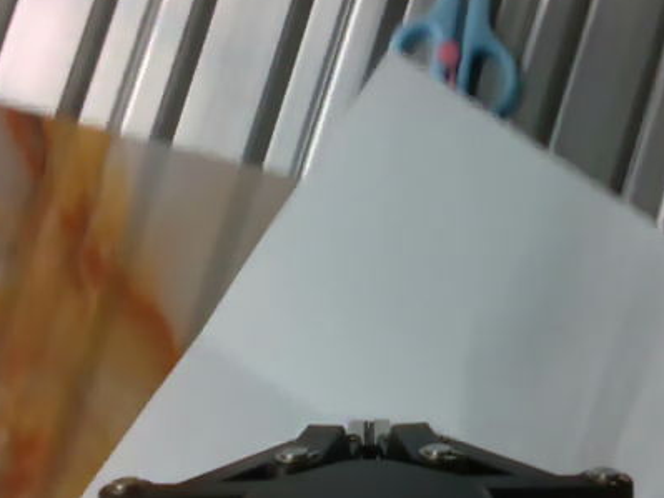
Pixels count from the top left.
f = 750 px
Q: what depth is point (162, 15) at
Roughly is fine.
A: 0.33 m
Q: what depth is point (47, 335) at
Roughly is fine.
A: 0.33 m
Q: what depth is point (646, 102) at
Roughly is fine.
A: 0.33 m
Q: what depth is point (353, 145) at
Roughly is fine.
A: 0.32 m
